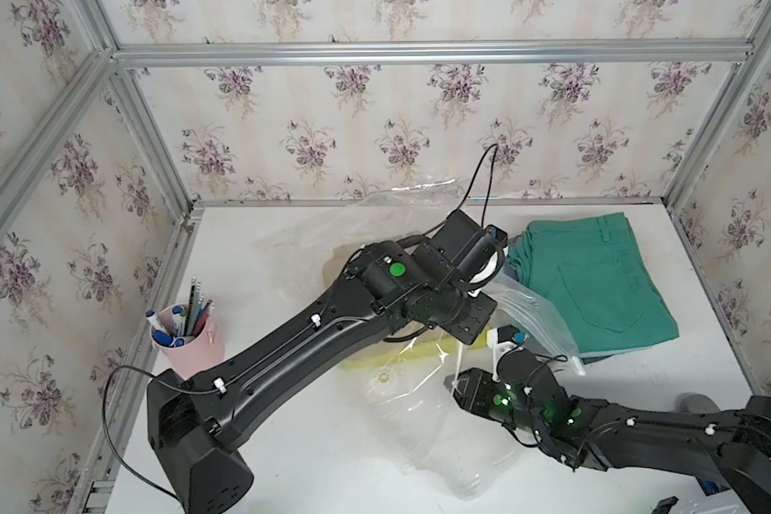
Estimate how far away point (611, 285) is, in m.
0.945
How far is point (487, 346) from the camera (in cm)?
82.4
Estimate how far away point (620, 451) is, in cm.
59.0
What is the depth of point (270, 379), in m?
0.443
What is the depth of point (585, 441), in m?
0.624
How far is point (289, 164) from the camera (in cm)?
117.9
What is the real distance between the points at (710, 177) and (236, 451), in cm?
114.3
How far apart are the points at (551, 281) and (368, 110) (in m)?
0.518
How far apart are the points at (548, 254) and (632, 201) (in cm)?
43.5
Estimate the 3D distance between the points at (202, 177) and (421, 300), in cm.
89.9
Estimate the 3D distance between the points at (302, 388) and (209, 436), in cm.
8.7
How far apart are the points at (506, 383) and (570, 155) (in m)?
0.696
